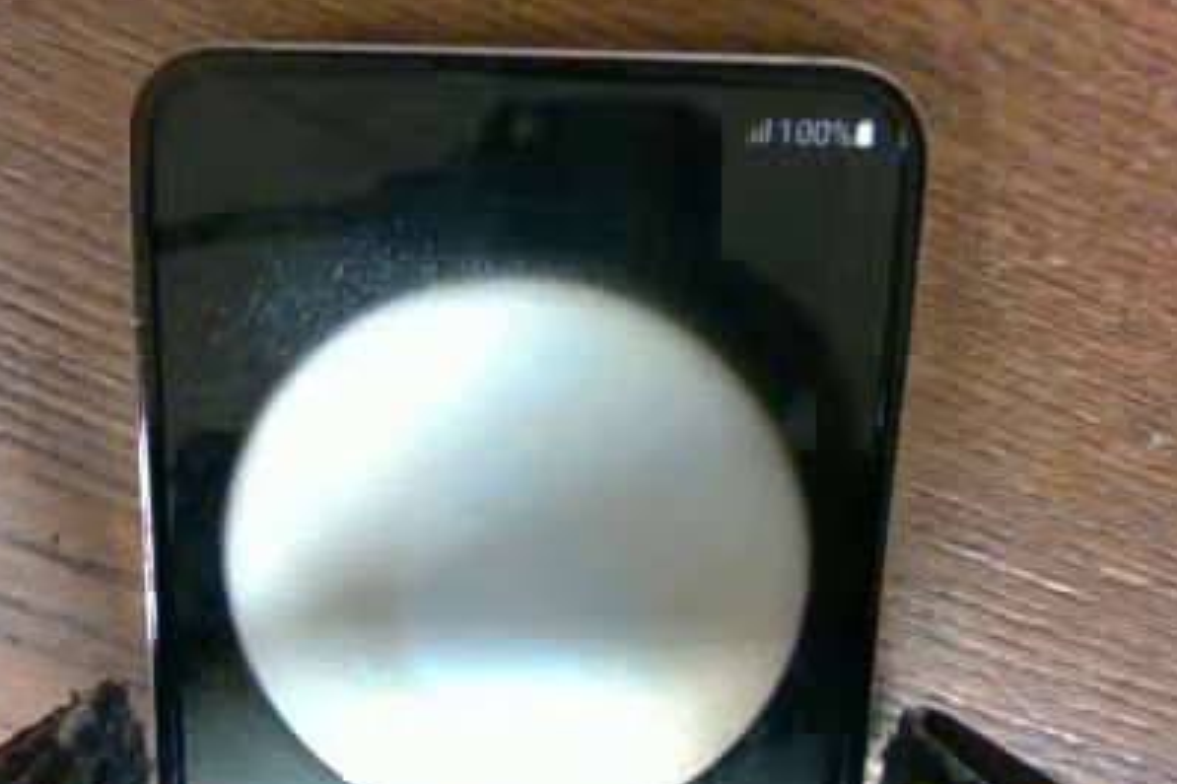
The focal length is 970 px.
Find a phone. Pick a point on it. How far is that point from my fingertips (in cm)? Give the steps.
Where the fingertips would meet: at (524, 757), depth ~ 9.5 cm
Phone: at (693, 187), depth ~ 9.0 cm
Forward = object depth - fingertip depth = 9.0 - 9.5 = -0.5 cm
Right of the fingertips ~ 1.6 cm
Down from the fingertips ~ -5.5 cm
Straight-line distance = sqrt(forward**2 + right**2 + down**2) = sqrt((-0.5)**2 + 1.6**2 + (-5.5)**2) = 5.7 cm
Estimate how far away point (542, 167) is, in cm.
9.0
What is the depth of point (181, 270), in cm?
9.2
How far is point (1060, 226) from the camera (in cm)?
9.8
